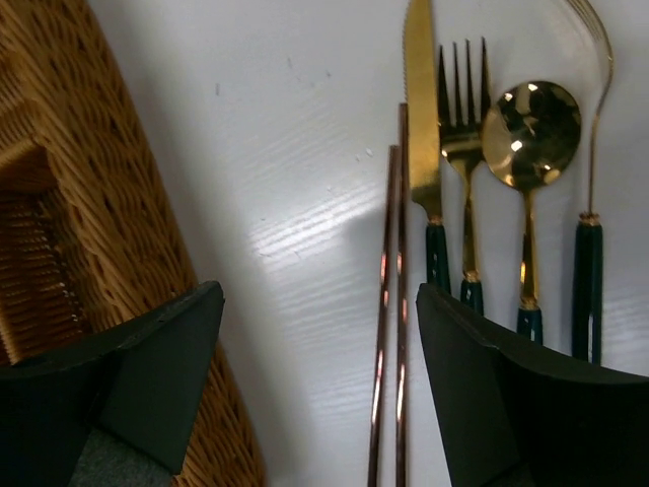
Q: The teal handle at pixel x=589, y=246 is on the left or the right of the end effector?
A: right
Q: From fingertips to the fork at pixel x=460, y=142, what's the distance, in cm?
A: 10 centimetres
Q: how much further forward from fingertips to the knife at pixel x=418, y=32
Answer in cm.
A: 11 centimetres
Q: what's the forward distance to the teal handle at pixel x=589, y=246 from the fingertips along the approach axis
Answer in cm.
A: 3 centimetres
Q: Left or right of the claw is the knife?
A: right
